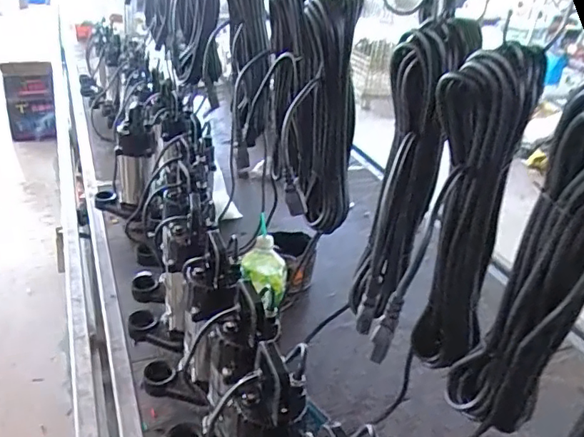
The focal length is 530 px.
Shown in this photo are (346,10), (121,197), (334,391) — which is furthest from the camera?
(121,197)

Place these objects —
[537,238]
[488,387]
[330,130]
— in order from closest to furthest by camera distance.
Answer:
1. [537,238]
2. [488,387]
3. [330,130]

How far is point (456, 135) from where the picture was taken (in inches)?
18.13

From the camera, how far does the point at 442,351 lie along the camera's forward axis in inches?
23.44

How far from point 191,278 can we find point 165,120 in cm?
69.0

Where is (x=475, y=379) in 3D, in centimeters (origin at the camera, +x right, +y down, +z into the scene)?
(17.7, 15.6, 51.9)

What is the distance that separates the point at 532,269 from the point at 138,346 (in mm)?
778

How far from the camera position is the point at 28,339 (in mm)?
1991

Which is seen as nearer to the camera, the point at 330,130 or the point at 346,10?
the point at 346,10

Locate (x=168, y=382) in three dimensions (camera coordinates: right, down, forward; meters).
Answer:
(-0.204, 0.272, 0.877)

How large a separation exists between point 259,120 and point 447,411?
24.56 inches

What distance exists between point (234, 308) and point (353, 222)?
2.765ft

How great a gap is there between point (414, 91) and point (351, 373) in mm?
649

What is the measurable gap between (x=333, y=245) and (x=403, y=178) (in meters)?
0.848

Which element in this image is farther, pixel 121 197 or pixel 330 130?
pixel 121 197

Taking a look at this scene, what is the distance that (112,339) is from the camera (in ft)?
3.435

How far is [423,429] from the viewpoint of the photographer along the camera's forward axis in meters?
0.952

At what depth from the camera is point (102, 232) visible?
4.584 ft

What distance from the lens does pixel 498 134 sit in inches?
17.29

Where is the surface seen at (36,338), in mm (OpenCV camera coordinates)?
(-968, 455, 1995)

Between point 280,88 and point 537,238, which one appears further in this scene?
point 280,88

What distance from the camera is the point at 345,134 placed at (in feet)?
2.503

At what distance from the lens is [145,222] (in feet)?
4.304
